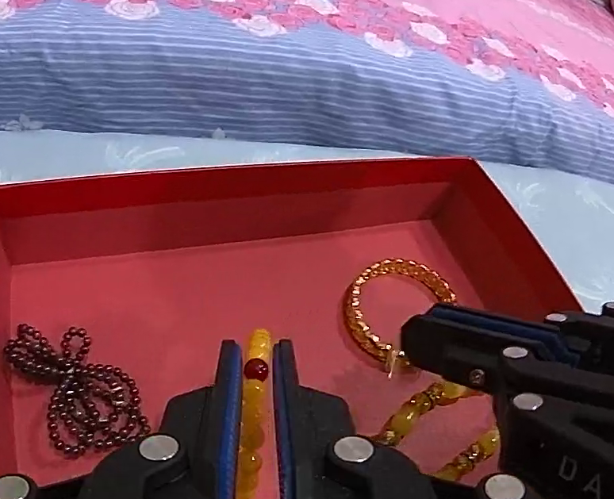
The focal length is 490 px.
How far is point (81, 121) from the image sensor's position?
30.1 cm

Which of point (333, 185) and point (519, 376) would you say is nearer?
point (519, 376)

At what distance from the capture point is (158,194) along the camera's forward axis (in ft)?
0.64

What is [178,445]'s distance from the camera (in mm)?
78

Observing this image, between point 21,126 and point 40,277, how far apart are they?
15.9 cm

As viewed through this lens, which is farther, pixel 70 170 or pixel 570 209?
pixel 570 209

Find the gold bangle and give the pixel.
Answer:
[371, 303]

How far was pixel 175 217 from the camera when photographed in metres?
0.21

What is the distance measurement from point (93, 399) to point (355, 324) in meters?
0.12

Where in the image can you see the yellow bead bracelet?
(250, 426)

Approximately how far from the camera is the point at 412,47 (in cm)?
36.5

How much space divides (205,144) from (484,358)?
20.6 cm

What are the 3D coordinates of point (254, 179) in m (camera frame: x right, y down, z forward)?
(-0.023, -0.030, 0.209)

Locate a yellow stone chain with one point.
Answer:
(439,426)

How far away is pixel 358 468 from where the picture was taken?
0.249 ft

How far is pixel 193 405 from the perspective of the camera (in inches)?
3.71

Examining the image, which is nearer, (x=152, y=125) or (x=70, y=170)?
(x=70, y=170)

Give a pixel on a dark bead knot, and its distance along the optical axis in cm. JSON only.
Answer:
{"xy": [78, 386], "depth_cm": 16.2}

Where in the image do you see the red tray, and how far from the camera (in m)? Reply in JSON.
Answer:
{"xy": [224, 180], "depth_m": 0.202}

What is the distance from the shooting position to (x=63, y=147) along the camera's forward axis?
249 millimetres

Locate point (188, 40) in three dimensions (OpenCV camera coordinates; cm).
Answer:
(-7.5, -13.5, 29.0)

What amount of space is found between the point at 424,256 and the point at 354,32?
7.86 inches
